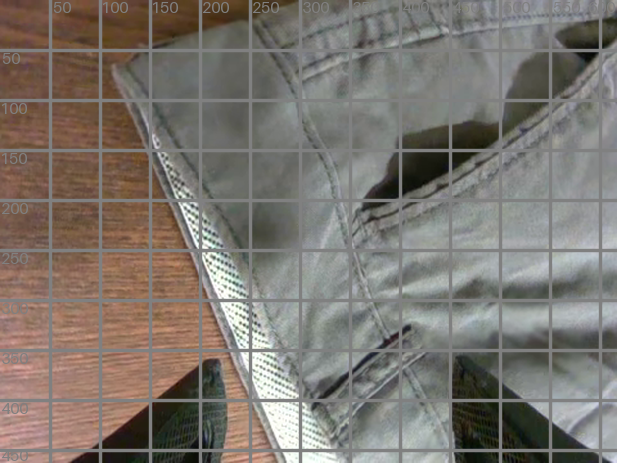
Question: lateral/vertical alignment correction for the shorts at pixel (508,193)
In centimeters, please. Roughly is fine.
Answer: Depth aside, aligning with the shorts at pixel (508,193) needs a move of 6cm right and 2cm up.

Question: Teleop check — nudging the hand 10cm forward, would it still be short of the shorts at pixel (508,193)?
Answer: No.

